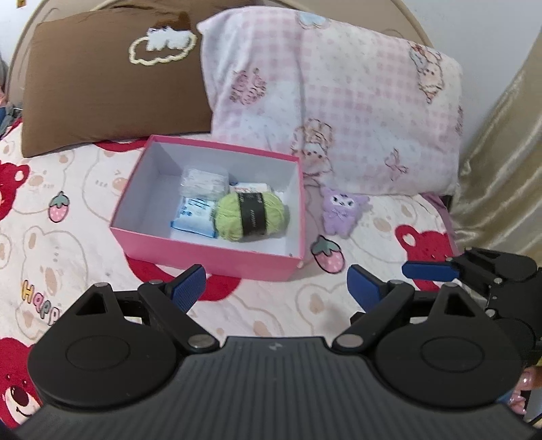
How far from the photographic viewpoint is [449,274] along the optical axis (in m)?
0.18

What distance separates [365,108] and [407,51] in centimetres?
18.3

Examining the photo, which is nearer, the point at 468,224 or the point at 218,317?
the point at 218,317

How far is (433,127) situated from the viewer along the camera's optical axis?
0.50m

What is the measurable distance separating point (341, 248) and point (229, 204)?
236 millimetres

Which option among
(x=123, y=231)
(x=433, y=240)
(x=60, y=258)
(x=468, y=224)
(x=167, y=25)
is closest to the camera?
(x=123, y=231)

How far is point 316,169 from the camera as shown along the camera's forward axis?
1.724ft

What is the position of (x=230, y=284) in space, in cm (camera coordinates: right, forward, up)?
(-7.3, 40.7, -12.6)

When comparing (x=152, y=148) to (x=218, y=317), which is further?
(x=152, y=148)

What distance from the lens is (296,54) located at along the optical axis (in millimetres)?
420

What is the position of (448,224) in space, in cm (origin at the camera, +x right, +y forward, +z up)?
(47.4, 56.9, -4.0)

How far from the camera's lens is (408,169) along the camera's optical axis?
540 millimetres

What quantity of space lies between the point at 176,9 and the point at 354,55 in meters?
0.39

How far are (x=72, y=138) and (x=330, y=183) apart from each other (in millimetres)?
641

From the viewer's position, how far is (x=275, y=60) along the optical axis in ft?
1.37

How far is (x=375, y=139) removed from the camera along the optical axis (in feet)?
1.68

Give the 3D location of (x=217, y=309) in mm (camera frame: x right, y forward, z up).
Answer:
(-90, 375, -159)

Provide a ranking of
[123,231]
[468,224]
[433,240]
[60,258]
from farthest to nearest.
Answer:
1. [468,224]
2. [433,240]
3. [60,258]
4. [123,231]

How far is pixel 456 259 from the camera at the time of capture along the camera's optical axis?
7.09 inches

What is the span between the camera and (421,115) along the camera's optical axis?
0.49m

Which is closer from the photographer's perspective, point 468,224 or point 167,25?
point 167,25

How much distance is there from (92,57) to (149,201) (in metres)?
0.38

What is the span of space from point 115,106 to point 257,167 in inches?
14.17
